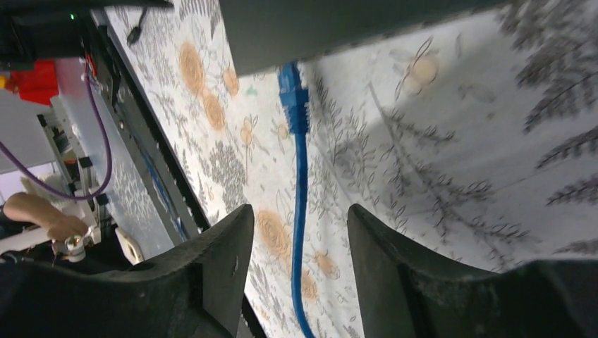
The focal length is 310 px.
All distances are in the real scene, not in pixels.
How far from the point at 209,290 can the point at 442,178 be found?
0.098 metres

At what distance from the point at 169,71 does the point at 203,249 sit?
239 mm

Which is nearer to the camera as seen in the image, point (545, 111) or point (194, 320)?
point (194, 320)

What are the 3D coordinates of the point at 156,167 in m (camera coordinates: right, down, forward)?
(-0.186, -0.006, 0.389)

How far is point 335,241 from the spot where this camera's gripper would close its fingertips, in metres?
0.048

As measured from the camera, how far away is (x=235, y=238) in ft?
0.355

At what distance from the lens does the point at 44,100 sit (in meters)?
0.764

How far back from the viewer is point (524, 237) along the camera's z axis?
109 millimetres

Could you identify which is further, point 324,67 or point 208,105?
point 208,105

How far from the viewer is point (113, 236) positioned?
938 millimetres

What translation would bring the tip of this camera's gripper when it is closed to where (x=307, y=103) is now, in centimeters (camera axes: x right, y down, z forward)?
(0.3, -5.3, 0.1)

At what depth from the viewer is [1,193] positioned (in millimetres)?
1988

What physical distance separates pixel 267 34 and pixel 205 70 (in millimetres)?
114

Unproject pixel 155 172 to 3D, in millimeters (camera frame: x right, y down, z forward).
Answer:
(-192, 0, 398)

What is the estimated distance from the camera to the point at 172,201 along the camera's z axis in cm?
38.6

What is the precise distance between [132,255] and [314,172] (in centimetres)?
68.1

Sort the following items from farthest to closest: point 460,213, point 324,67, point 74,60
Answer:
1. point 74,60
2. point 324,67
3. point 460,213

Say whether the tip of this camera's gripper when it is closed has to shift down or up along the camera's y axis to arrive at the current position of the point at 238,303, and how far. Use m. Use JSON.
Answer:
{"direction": "down", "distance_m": 0.031}

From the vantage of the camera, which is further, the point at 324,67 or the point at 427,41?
the point at 324,67

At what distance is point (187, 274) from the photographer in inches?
2.68

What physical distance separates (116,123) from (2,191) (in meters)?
2.292

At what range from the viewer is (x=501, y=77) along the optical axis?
9.9cm

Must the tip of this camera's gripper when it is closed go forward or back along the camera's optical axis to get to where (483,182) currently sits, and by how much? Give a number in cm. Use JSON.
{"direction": "back", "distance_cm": 3.6}

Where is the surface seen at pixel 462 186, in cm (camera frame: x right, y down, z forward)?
(6.3, 0.5, 11.9)

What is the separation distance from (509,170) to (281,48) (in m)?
0.100

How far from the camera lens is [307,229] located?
0.202 m

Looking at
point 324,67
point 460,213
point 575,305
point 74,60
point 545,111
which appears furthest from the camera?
point 74,60
